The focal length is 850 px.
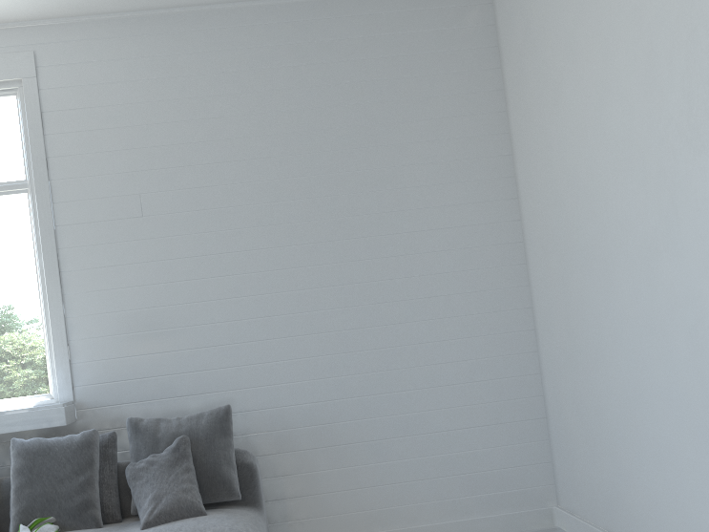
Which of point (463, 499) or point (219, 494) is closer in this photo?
point (219, 494)

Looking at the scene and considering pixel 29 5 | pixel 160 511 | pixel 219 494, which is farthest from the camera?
pixel 29 5

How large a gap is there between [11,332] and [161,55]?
2044mm

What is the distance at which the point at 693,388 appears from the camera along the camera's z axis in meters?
3.73

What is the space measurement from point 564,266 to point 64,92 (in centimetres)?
334

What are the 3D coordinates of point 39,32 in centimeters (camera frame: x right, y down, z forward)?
(-204, -150, 549)

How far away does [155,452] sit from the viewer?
4.83 m

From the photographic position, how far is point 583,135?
4.61 meters

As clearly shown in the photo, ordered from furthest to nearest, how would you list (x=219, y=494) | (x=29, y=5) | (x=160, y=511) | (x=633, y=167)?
(x=29, y=5) → (x=219, y=494) → (x=160, y=511) → (x=633, y=167)

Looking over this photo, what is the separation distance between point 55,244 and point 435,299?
2.49 metres

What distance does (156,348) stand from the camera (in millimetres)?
5387

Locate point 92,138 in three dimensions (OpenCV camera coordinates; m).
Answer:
(-1.70, -0.82, 5.47)

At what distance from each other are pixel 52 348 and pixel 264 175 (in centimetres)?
177

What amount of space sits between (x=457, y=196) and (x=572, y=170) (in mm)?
1050

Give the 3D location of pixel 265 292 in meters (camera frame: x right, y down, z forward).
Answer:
(-0.58, 0.17, 5.51)

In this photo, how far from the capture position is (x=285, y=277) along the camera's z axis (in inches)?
218

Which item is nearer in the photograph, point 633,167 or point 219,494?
point 633,167

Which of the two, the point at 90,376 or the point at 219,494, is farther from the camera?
the point at 90,376

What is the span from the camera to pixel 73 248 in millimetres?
5385

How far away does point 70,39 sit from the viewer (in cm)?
551

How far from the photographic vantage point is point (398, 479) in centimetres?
549

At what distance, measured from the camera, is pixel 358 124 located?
18.7 ft

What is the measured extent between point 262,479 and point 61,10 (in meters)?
3.25
